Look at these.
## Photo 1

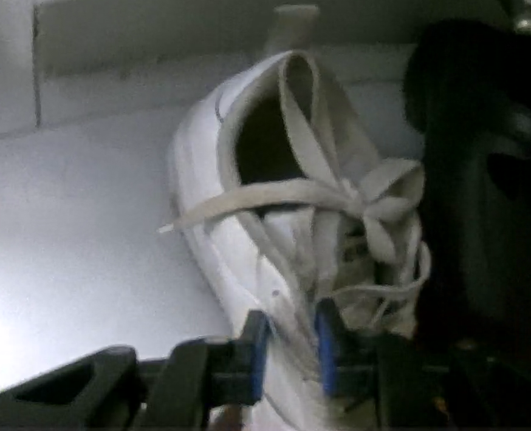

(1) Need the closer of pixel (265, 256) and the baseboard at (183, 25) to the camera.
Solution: pixel (265, 256)
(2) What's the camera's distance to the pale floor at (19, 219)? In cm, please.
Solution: 23.6 cm
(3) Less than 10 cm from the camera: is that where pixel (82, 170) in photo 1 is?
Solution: no
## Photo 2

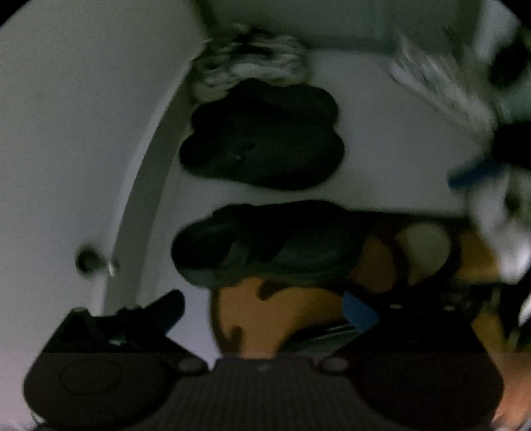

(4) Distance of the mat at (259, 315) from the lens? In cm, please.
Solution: 33.6 cm
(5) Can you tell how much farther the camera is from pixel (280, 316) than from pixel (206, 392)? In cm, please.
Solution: 27.9 cm
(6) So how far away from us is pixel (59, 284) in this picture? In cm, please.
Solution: 23.0 cm
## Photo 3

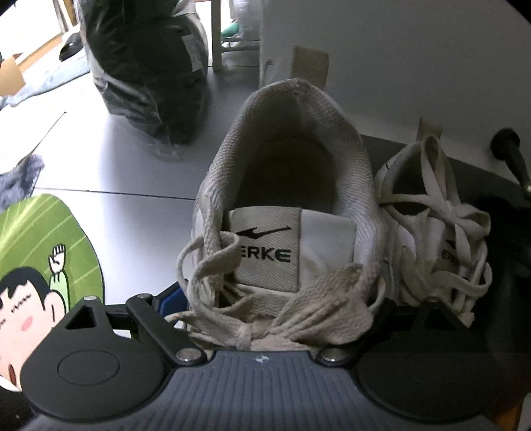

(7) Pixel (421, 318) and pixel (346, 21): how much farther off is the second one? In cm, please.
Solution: 4.0 cm
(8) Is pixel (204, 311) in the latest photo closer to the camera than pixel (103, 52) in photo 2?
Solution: yes
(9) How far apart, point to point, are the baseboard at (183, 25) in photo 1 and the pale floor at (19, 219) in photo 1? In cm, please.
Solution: 14.8 cm
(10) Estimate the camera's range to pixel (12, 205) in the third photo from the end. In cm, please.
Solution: 23.6 cm
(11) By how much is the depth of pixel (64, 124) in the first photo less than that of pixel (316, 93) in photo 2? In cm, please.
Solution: 13.7 cm
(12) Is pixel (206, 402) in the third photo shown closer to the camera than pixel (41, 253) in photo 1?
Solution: yes
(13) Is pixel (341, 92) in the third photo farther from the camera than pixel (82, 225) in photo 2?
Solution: no
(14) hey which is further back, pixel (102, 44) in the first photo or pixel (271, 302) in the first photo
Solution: pixel (102, 44) in the first photo
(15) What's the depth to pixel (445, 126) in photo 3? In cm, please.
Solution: 15.5 cm
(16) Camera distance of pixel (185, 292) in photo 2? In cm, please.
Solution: 37.1 cm
